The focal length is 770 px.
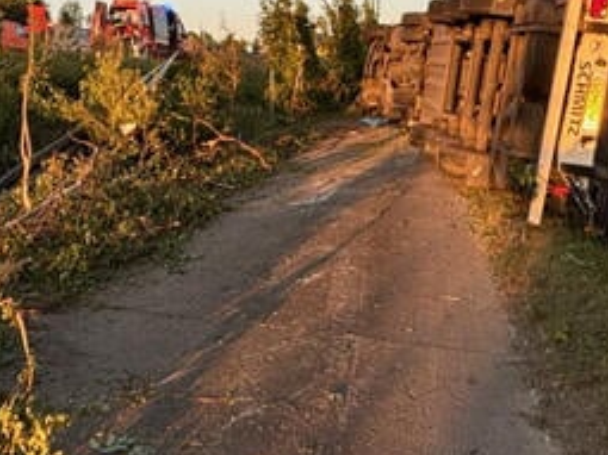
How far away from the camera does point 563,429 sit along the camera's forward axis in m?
3.65

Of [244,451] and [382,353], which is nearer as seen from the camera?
[244,451]

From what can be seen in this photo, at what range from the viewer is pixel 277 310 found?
16.8 ft

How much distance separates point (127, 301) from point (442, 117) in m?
5.09

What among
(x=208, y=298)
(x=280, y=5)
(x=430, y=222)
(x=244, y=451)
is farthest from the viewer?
(x=280, y=5)

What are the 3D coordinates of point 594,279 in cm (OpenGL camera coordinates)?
(199, -37, -546)

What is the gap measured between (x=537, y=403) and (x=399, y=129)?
11666mm

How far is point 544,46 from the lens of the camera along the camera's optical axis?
22.4 feet

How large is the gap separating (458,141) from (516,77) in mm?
1385

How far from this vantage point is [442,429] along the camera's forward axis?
3.62 m

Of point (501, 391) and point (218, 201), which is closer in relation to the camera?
point (501, 391)

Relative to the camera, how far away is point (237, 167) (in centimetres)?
1020

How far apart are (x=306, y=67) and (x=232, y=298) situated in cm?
1400

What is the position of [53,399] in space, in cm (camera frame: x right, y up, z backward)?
(-124, -85, -373)

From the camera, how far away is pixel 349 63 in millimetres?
19947

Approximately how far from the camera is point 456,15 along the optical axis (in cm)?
826

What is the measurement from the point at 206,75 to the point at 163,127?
384cm

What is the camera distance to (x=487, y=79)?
25.0 feet

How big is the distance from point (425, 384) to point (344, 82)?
1645 centimetres

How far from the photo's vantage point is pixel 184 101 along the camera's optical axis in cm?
1125

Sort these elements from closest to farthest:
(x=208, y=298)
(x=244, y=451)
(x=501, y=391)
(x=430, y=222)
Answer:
(x=244, y=451) → (x=501, y=391) → (x=208, y=298) → (x=430, y=222)

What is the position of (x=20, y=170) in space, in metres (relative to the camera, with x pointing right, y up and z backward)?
(-3.33, 0.66, -8.86)
